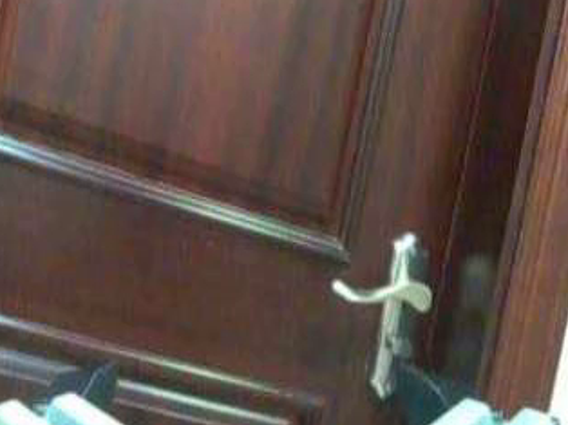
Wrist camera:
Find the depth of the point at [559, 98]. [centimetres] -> Roughly 65.7 cm.
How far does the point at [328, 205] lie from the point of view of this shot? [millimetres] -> Roughly 723 mm.
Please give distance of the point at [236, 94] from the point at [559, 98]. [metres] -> Roughly 0.352 m.
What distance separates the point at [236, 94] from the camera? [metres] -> Roughly 0.680 m.
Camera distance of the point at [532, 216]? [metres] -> Roughly 0.659 m.
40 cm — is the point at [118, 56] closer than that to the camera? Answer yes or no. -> No.
